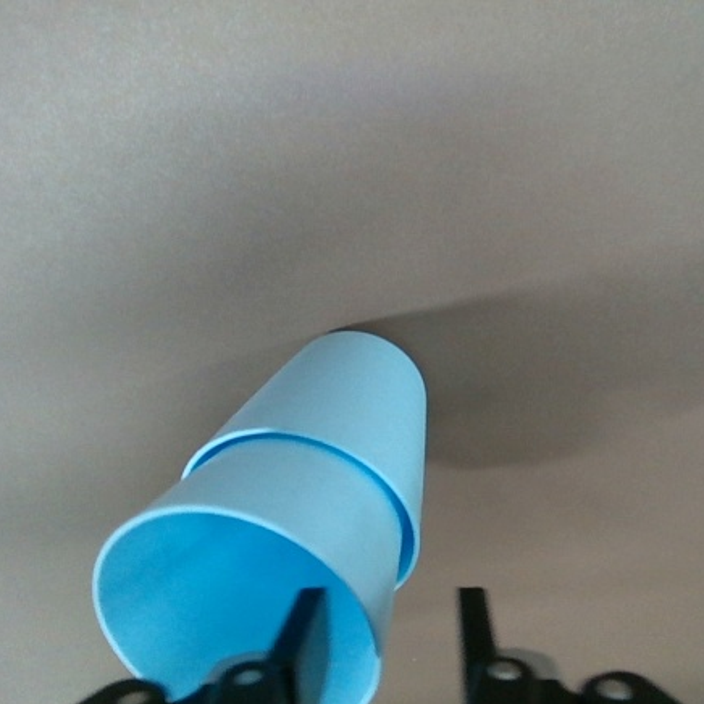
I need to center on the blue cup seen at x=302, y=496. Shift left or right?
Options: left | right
left
